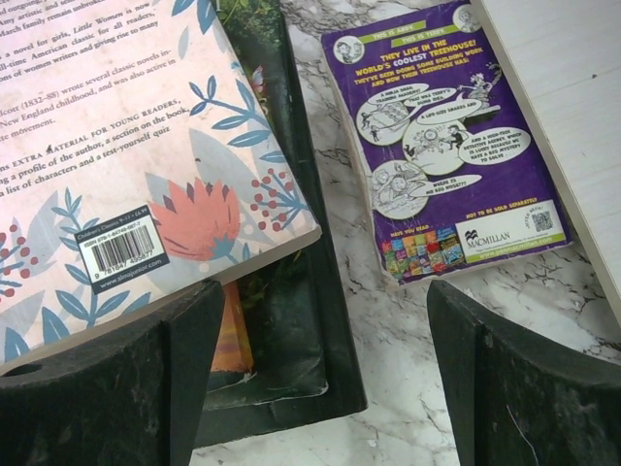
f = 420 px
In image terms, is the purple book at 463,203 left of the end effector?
no

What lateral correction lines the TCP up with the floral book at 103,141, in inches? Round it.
3 inches to the left

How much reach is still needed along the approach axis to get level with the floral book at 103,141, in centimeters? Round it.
around 4 centimeters

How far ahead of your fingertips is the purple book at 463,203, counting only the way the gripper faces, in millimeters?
around 118 millimeters

